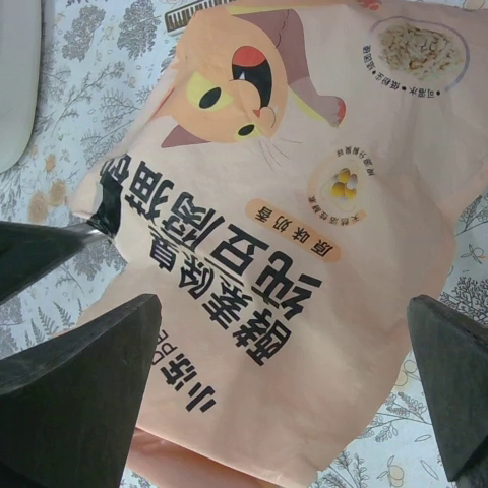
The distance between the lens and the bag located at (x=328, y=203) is 0.207 metres.
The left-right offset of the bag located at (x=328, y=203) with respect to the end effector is 0.021 metres to the right.
